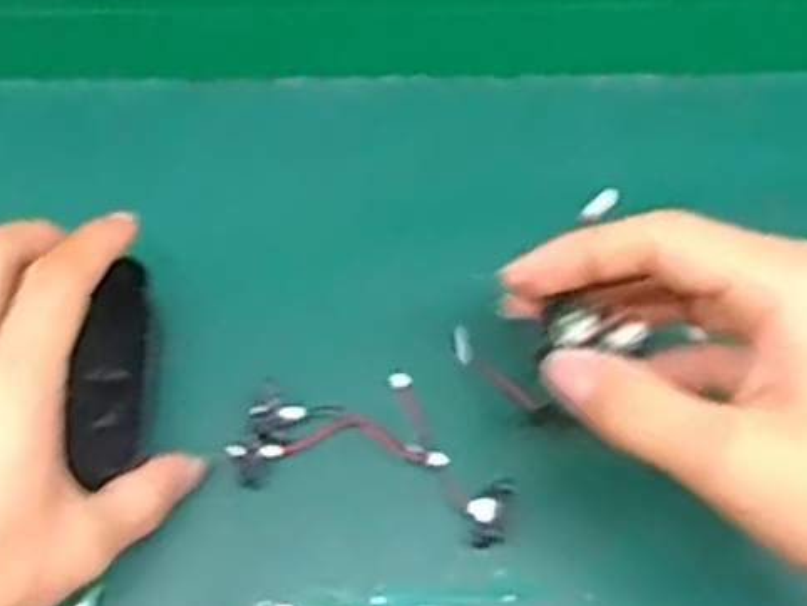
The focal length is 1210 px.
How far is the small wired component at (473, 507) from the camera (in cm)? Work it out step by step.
Edge pixels: (400, 370), (496, 545)
Real size: about 6.8 cm
Size in the image = sqrt((496 - 400)^2 + (545 - 370)^2) = 200 px
Depth = focal length * real size / size in the image = 1210 * 6.8 / 200 = 41.1 cm
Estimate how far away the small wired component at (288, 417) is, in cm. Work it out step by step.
Edge pixels: (236, 476), (448, 457)
Real size: about 7.3 cm
Size in the image = sqrt((448 - 236)^2 + (476 - 457)^2) = 213 px
Depth = focal length * real size / size in the image = 1210 * 7.3 / 213 = 41.5 cm
